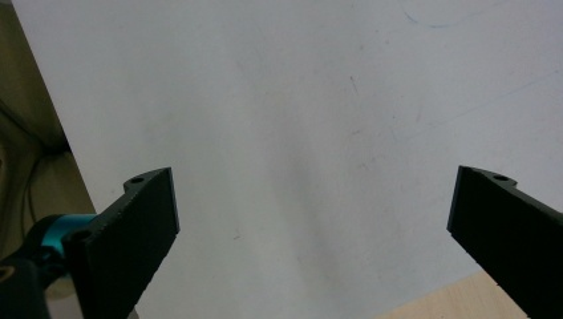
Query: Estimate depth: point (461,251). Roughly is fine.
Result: ~24 cm
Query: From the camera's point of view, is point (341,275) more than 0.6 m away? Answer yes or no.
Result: no
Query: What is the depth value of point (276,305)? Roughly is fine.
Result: ~24 cm
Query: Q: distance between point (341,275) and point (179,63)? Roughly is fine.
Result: ~22 cm
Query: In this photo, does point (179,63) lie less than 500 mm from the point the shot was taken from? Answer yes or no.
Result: yes
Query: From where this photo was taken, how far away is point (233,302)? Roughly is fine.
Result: ~24 cm
